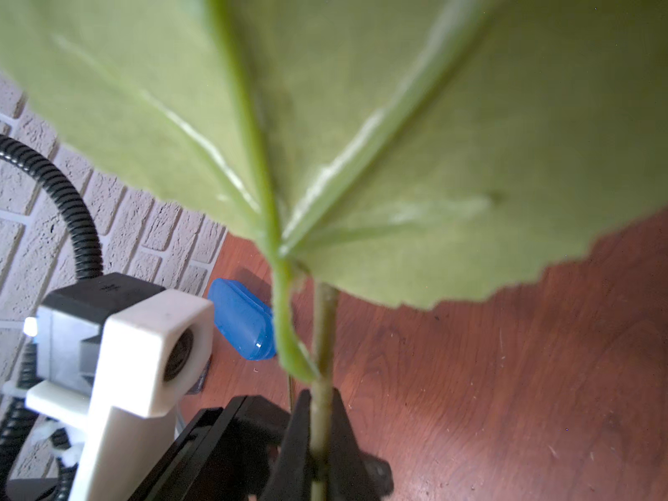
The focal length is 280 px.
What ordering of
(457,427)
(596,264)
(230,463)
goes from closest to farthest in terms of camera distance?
1. (230,463)
2. (596,264)
3. (457,427)

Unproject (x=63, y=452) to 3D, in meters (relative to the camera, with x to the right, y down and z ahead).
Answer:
(-0.096, 0.067, 0.096)

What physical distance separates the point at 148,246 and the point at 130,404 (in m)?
0.493

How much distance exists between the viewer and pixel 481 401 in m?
0.206

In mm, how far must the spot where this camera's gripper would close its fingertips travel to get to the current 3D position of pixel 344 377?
194

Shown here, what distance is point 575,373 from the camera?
0.594ft

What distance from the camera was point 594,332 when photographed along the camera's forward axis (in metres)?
0.181

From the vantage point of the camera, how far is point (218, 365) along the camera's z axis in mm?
412

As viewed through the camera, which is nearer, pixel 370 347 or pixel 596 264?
pixel 596 264

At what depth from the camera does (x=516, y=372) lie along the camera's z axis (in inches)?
7.81

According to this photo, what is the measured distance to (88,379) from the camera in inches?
3.24

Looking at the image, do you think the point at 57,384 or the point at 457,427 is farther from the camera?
the point at 457,427

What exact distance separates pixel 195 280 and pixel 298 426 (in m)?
0.569

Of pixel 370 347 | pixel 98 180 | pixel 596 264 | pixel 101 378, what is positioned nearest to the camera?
pixel 101 378

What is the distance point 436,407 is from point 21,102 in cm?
57.9

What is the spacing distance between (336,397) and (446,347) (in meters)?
0.168

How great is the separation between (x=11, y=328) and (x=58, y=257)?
0.113 meters

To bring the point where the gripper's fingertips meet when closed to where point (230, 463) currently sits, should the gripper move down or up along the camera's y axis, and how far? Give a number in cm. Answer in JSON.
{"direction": "down", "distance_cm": 4.6}

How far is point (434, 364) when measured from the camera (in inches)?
9.07

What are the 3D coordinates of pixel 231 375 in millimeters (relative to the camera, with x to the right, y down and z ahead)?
(-142, 161, 384)

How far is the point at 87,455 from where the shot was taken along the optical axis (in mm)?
83

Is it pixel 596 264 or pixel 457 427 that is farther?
pixel 457 427

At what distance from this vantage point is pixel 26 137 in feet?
1.150

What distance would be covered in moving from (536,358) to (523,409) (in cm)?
3.2

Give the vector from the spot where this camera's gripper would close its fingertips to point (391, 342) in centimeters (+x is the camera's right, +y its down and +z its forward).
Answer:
(5.7, 2.8, 16.2)

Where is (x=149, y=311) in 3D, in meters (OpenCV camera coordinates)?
(-0.060, 0.018, 0.088)

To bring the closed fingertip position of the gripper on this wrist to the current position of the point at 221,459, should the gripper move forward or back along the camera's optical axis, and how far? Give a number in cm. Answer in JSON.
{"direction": "forward", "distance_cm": 3.2}
